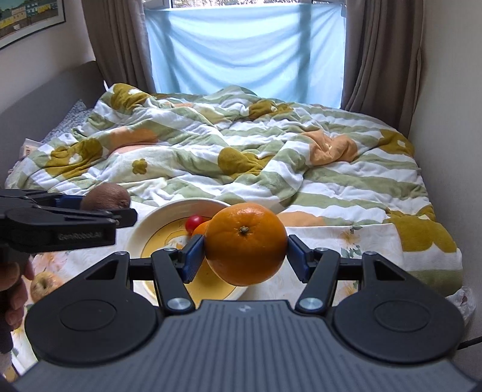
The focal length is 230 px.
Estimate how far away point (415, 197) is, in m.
0.583
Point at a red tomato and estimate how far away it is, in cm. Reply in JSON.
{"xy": [193, 221], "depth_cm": 33.3}
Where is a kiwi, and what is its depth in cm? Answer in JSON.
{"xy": [106, 196], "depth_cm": 19.1}
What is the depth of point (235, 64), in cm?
130.3
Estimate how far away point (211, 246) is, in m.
0.122
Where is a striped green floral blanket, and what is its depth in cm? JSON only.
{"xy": [318, 165], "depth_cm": 76.1}
